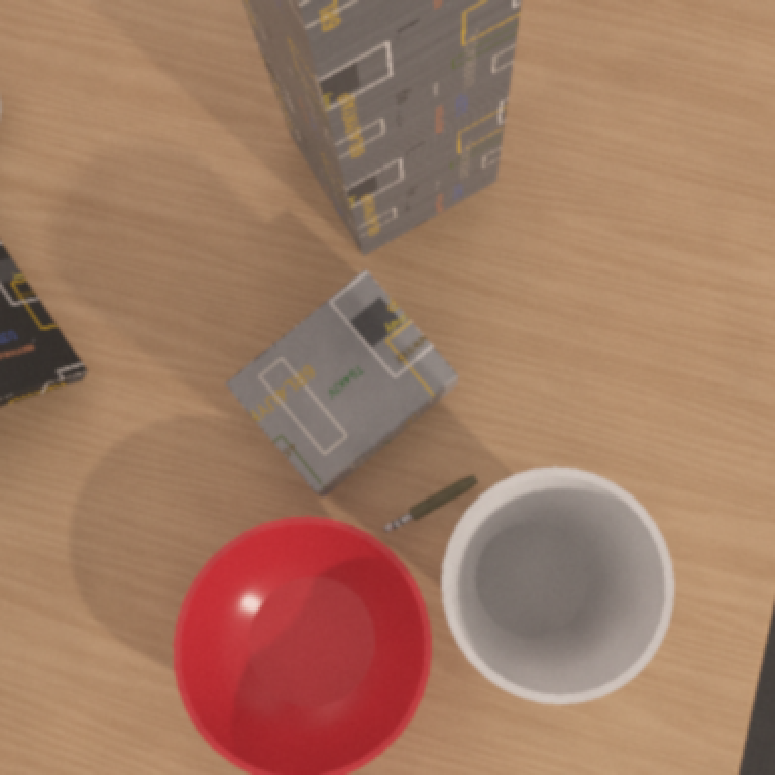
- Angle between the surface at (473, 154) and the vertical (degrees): 0 degrees
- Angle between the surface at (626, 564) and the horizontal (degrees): 83 degrees
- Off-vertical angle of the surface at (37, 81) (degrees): 90 degrees
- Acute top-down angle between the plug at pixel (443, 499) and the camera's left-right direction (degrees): 29 degrees
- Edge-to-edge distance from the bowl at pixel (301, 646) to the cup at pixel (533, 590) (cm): 1.6 cm
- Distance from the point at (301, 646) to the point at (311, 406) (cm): 10.6 cm
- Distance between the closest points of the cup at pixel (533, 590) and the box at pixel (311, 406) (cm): 5.8 cm
